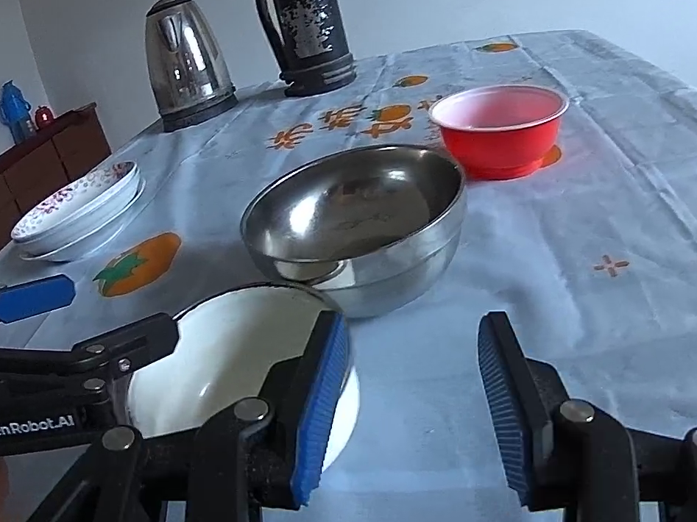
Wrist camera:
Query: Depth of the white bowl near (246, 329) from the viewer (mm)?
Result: 216 millimeters
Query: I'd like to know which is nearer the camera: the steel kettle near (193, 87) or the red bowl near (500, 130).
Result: the red bowl
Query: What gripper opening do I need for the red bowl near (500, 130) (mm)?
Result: 89 millimeters
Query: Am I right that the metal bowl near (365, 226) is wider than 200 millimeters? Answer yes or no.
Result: no
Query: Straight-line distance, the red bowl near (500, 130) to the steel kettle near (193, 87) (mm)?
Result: 658 millimeters
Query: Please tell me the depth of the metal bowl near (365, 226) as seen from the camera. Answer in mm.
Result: 271 millimeters
